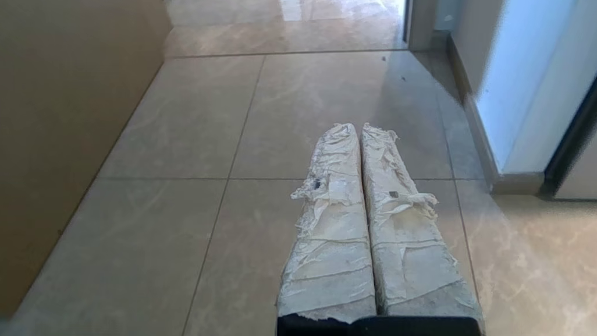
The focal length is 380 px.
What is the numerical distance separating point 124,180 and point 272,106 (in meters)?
0.485

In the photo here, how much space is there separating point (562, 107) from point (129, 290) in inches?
39.20

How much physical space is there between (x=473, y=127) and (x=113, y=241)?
3.268 ft

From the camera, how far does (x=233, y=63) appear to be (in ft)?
4.651

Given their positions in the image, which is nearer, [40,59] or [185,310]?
[185,310]

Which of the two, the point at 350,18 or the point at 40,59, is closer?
the point at 40,59

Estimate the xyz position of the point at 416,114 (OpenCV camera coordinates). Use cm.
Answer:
(35.9, -16.4, 112.2)

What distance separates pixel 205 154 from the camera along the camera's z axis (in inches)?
44.26

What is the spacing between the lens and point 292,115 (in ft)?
3.891

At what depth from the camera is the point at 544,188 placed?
0.857m

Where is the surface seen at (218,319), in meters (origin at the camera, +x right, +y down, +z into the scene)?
(-0.165, 0.314, 0.797)

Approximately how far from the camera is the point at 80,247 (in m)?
0.963

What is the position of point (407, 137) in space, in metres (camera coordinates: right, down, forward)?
(0.312, -0.089, 1.065)

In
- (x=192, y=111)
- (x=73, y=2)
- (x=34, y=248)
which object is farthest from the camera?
(x=192, y=111)

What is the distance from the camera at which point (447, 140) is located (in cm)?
103.9

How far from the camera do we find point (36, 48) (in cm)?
91.1

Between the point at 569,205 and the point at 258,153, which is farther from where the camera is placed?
the point at 258,153

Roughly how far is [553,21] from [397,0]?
1106mm

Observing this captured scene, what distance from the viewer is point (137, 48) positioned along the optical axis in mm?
1307

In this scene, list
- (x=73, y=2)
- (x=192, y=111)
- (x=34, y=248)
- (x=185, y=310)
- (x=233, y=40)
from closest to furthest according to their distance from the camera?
1. (x=185, y=310)
2. (x=34, y=248)
3. (x=73, y=2)
4. (x=192, y=111)
5. (x=233, y=40)

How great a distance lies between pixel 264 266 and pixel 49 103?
2.155 ft

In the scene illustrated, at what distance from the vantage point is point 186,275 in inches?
34.43

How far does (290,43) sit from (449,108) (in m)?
0.677
